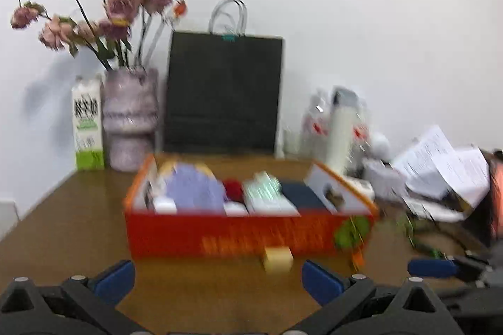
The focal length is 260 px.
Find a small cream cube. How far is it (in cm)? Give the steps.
Position in the image: (277, 258)
Edge pixels: (262, 261), (293, 259)
Size in the image = sqrt((293 - 262)**2 + (261 - 259)**2) = 31 px
Actual size ~ 3.7 cm
Distance from the camera = focal length * actual size / size in the image = 260 * 3.7 / 31 = 31.0 cm
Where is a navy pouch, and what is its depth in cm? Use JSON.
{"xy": [302, 193], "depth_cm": 44.5}
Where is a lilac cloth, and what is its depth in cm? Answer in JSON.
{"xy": [195, 190], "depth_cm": 38.2}
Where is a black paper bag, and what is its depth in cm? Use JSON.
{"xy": [223, 92], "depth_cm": 52.4}
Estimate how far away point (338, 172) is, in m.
0.56
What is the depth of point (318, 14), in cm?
52.5
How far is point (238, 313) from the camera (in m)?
0.24
